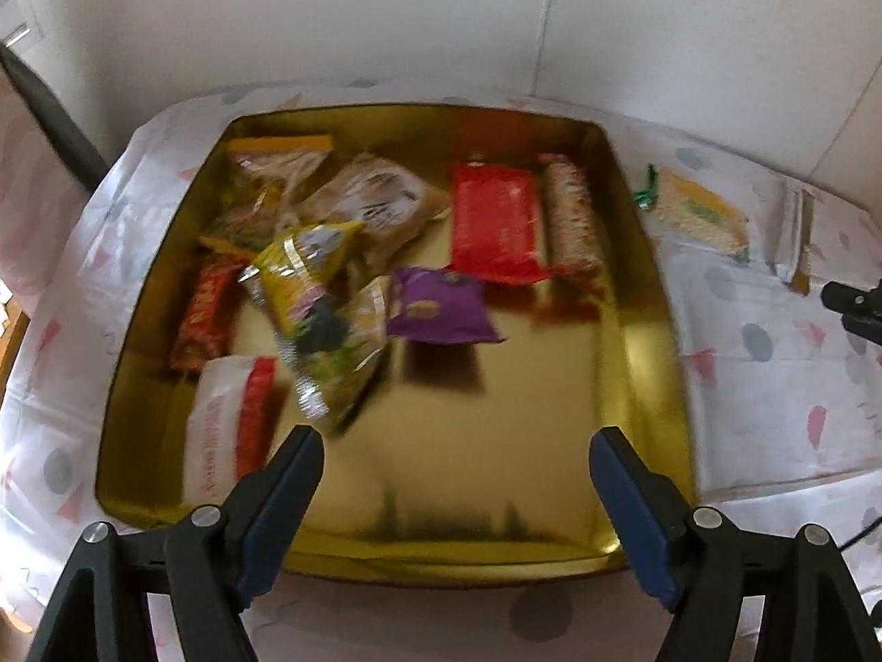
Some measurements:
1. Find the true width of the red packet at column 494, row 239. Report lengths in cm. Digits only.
5.3
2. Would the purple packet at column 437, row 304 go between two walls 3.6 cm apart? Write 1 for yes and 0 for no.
0
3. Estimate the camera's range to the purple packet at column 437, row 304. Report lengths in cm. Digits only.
20.4
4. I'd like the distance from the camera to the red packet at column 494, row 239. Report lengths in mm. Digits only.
253
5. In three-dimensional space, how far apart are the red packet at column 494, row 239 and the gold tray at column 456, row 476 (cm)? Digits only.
14.0
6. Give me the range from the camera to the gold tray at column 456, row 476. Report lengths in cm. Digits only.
19.9
